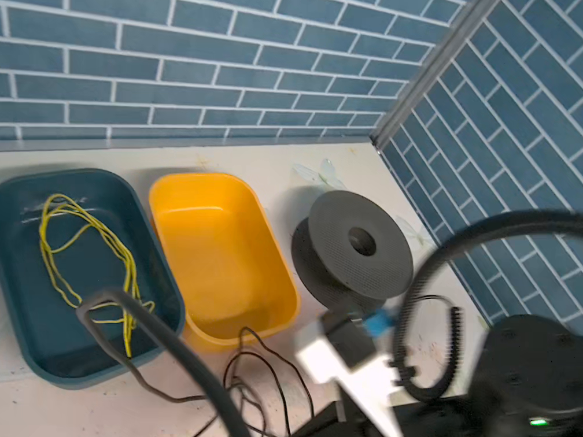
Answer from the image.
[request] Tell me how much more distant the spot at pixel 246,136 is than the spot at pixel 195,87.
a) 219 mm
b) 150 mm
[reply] b
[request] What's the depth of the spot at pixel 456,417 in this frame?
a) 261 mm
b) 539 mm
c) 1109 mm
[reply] a
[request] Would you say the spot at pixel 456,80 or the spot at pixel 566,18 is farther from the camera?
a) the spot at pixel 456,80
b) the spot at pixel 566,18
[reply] a
